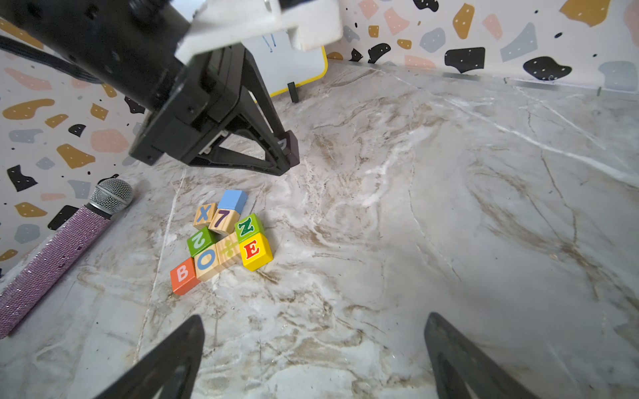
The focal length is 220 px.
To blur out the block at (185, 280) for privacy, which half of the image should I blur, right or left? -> Left.
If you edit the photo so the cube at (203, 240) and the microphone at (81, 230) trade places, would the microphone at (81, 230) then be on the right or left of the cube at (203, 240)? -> Right.
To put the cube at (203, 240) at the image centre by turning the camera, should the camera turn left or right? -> Left.
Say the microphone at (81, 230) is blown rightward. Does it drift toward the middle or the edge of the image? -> The middle.
